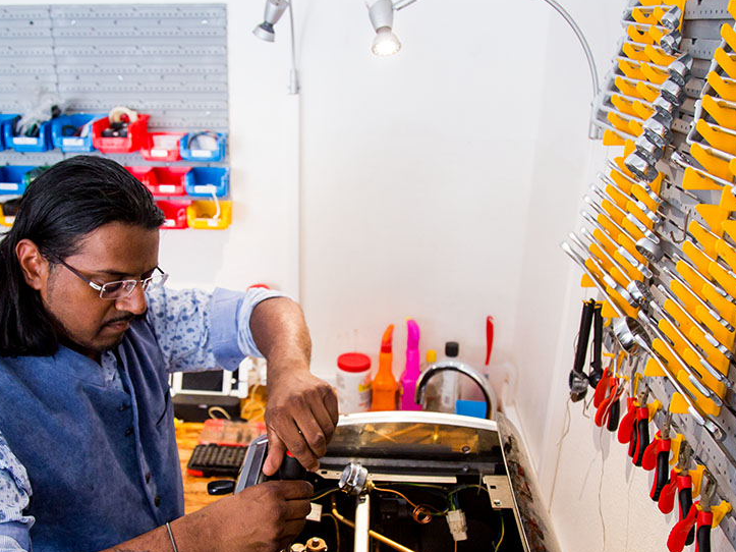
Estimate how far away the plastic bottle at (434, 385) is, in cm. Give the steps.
Edge pixels: (434, 350), (428, 410)
Real span across the line of sight ≈ 27.8 cm
Apparent span = sqrt((434 - 428)^2 + (410 - 350)^2) = 60 px
Focal length ≈ 640 px
Distance = focal length * real span / apparent span = 640 * 27.8 / 60 = 296.5 cm
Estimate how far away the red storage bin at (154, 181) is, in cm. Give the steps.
Edge pixels: (126, 169), (190, 169)
Real span across the line of sight ≈ 28.4 cm
Apparent span = 190 - 126 = 64 px
Distance = focal length * real span / apparent span = 640 * 28.4 / 64 = 284.0 cm
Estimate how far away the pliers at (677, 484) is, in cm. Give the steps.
Edge pixels: (689, 447), (661, 513)
Real span across the line of sight ≈ 12.9 cm
Apparent span = sqrt((689 - 661)^2 + (513 - 447)^2) = 72 px
Distance = focal length * real span / apparent span = 640 * 12.9 / 72 = 114.7 cm
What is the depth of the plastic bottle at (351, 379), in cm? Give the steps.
Edge pixels: (352, 352), (352, 413)
Real span across the line of sight ≈ 27.6 cm
Apparent span = 413 - 352 = 61 px
Distance = focal length * real span / apparent span = 640 * 27.6 / 61 = 289.6 cm
